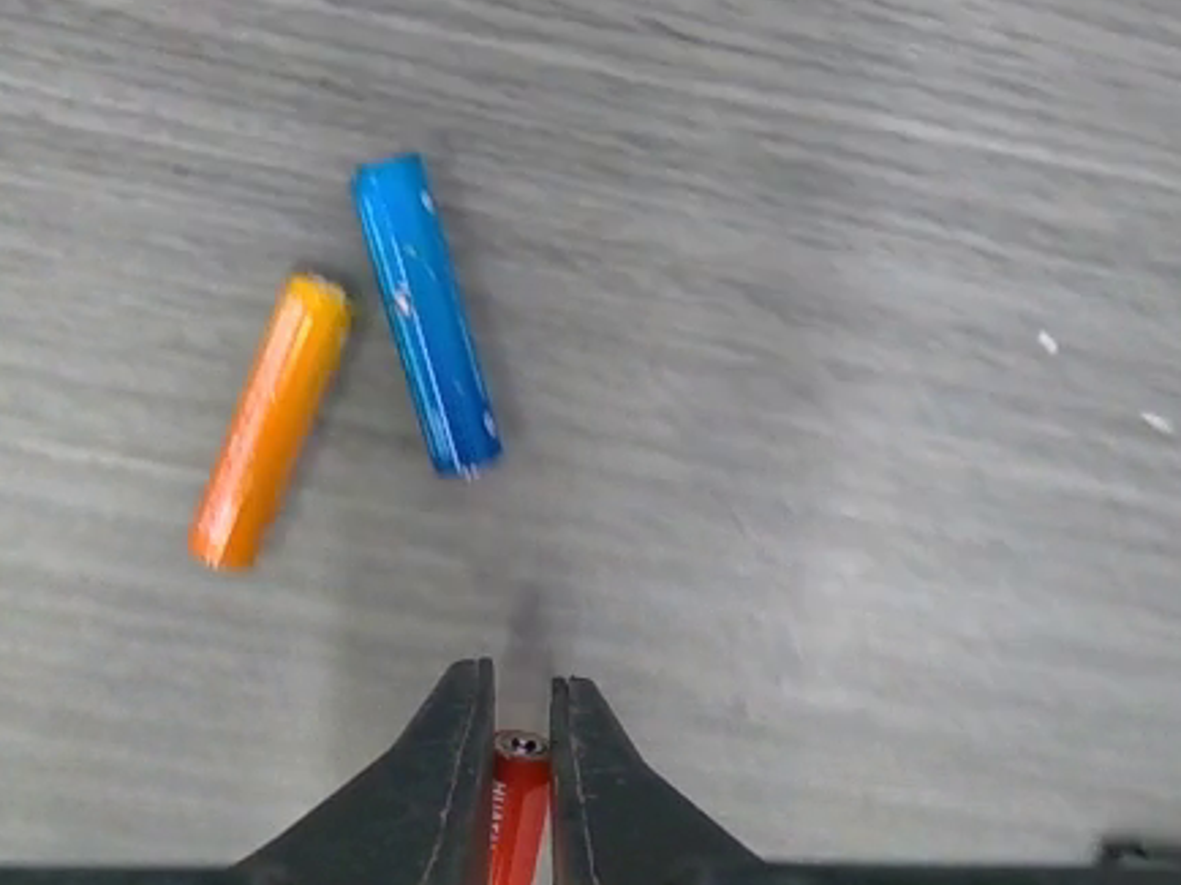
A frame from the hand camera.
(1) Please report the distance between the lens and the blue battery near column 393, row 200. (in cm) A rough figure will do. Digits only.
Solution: 14
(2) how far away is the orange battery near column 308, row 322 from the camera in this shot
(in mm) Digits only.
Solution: 142
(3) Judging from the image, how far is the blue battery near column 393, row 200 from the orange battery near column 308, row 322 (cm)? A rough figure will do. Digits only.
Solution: 2
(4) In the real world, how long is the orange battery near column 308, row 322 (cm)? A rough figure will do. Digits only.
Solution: 4
